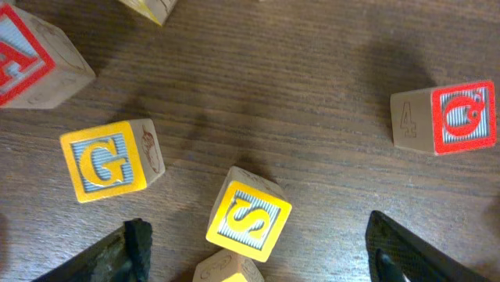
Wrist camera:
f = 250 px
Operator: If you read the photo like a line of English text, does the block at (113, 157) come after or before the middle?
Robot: Before.
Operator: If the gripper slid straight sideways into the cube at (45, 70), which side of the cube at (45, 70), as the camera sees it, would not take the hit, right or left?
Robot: Left.
